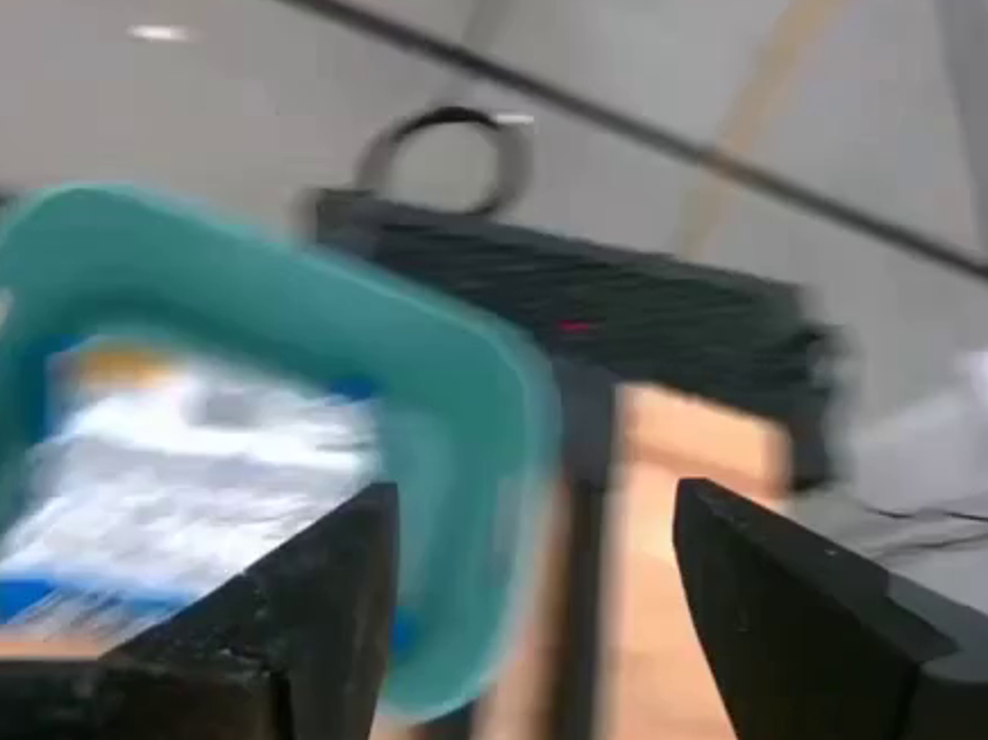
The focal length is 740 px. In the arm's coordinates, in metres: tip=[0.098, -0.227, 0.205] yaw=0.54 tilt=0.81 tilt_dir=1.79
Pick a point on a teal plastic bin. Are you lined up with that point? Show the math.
Teal plastic bin: pixel (105, 255)
Where the gripper would land, going straight down: (324, 618)
Error right in the picture ~ -0.097 m
Error up in the picture ~ 0.122 m
Picture right, in the arm's axes = (cos(yaw), sin(yaw)) = (cos(0.54), sin(0.54)) = (0.858, 0.514)
Picture up, in the arm's axes = (-sin(yaw), cos(yaw)) = (-0.514, 0.858)
Move = error right * picture right + error up * picture up = -0.097 * (0.858, 0.514) + 0.122 * (-0.514, 0.858) = (-0.146, 0.055) m
New position = tip + move = (0.098, -0.227) + (-0.146, 0.055) = (-0.048, -0.172) m
Length of the move = sqrt((-0.146)**2 + 0.055**2) = 0.156 m
Lined up (within 0.02 m)? 0.156 >= 0.02, so no
